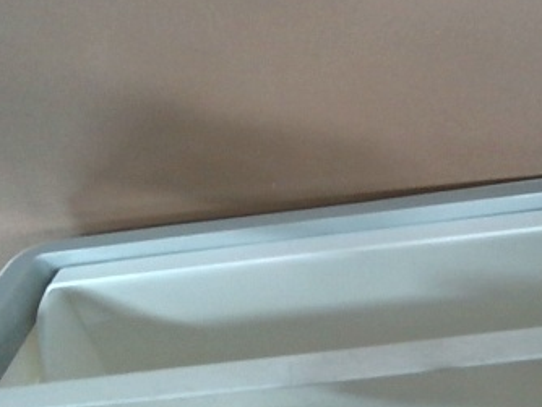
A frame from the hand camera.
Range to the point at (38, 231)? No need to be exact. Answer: about 30 cm
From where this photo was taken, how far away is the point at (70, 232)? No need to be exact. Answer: about 30 cm
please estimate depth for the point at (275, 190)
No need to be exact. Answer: about 27 cm
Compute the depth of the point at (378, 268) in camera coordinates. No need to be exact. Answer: about 25 cm
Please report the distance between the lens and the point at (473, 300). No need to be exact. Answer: about 25 cm
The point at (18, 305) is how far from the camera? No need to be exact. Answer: about 26 cm
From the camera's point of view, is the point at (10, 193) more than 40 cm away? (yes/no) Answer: no
